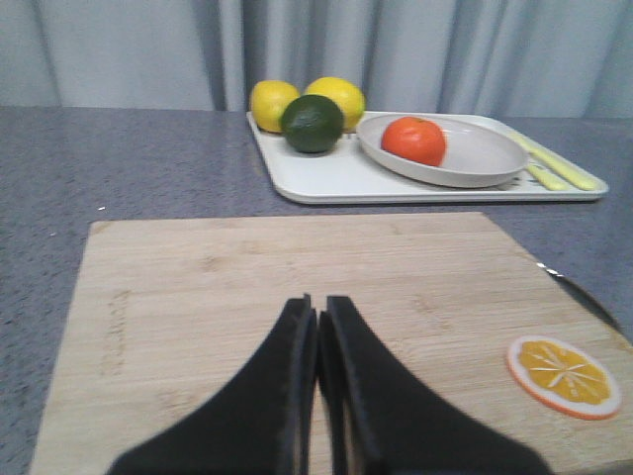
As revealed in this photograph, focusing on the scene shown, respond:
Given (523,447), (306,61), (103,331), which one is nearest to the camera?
(523,447)

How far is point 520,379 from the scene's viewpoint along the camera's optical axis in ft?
0.868

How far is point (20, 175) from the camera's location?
44.4cm

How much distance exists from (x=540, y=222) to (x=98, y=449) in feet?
1.402

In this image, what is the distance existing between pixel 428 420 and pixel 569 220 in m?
0.486

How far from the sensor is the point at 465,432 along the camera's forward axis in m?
0.065

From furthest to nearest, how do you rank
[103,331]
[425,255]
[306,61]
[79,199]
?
[306,61] > [79,199] > [425,255] > [103,331]

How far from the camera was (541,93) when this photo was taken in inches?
33.60

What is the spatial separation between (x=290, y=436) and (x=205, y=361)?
203 millimetres

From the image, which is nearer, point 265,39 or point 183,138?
point 183,138

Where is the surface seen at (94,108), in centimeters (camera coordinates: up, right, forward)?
(13.7, -28.5, 62.5)

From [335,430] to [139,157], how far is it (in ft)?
1.526

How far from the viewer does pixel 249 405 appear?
0.072 metres

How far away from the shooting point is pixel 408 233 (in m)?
0.400

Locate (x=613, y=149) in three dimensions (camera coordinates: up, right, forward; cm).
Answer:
(9.6, 43.5, 71.8)

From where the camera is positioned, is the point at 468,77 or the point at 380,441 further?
the point at 468,77

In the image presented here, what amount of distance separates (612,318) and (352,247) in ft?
0.618

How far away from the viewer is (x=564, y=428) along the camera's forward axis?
0.242m

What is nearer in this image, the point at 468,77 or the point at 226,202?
the point at 226,202

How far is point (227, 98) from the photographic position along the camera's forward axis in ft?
2.216

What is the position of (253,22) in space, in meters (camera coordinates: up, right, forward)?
(0.262, -0.086, 0.662)

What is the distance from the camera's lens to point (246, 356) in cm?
26.1

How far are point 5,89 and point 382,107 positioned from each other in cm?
51.8
